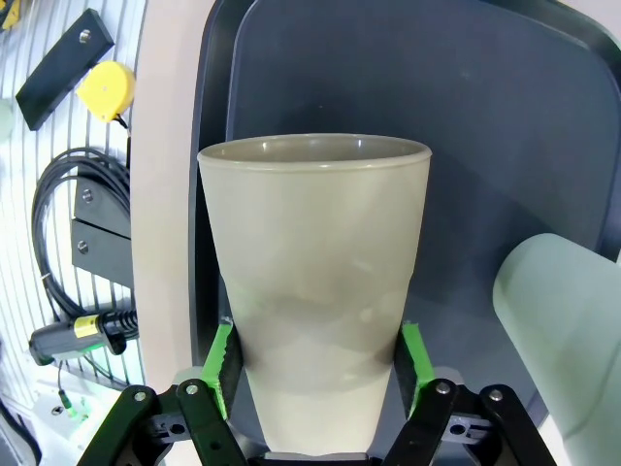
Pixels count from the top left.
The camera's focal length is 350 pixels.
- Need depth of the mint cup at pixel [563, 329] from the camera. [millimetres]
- 112 millimetres
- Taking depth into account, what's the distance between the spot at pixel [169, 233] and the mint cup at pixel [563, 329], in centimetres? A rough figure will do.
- 20 centimetres
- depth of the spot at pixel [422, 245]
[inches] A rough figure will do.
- 7 inches
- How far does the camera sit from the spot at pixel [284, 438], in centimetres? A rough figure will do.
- 14 centimetres
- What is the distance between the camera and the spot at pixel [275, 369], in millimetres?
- 118 millimetres
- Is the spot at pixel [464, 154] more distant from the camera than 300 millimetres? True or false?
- false
